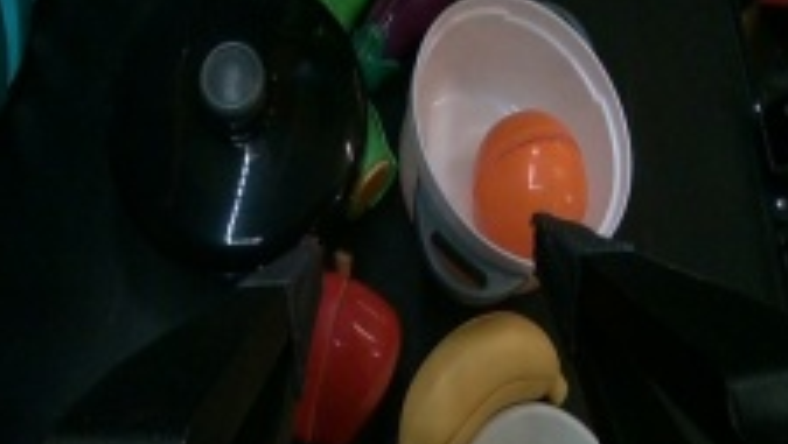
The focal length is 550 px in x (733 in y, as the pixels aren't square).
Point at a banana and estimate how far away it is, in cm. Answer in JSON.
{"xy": [492, 361], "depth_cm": 23.8}
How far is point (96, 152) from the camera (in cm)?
24.6
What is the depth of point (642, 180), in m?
0.336
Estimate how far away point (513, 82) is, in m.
0.297
